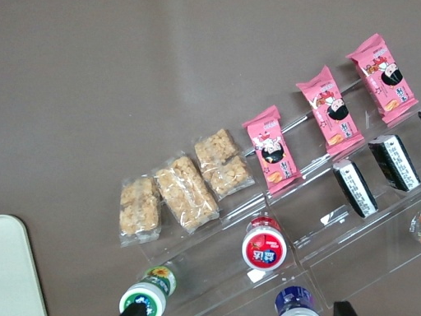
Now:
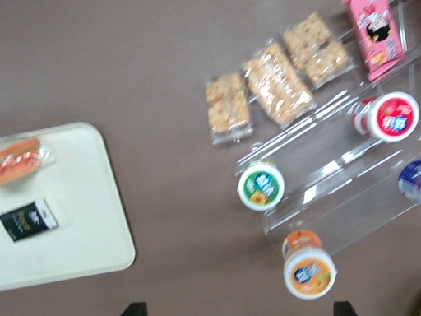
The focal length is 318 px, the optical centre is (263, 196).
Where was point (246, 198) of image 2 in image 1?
out of view
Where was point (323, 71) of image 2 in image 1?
[224, 185]
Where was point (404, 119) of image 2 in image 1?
[272, 253]
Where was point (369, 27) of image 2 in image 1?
[265, 150]
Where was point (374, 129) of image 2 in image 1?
[245, 260]
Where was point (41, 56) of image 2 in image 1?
out of view
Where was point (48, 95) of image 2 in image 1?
out of view
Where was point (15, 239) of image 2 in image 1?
out of view
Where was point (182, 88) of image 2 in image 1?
[102, 186]
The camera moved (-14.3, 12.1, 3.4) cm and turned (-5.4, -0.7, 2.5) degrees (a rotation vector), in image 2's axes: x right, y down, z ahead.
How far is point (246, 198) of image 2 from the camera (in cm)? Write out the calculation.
Match in image 1: out of view, so can't triangulate
Estimated depth ≈ 38.2 cm
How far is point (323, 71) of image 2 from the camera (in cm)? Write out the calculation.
Match in image 1: (224, 185)
Lens distortion: small
With the camera's turn undone = (224, 185) rotated by (5.4, 0.7, -2.5) degrees = (227, 156)
Shift in x = 227 - 323 = -96 px
Pixels from centre = 227 - 263 = -36 px
Depth = (focal length × move right - pixels from centre × move ahead) / shift = (318 × (-14.3) - (-36) × 3.4) / (-96) = (-4547.4 - (-122.4)) / (-96) = -4425 / (-96) = 46.1 cm
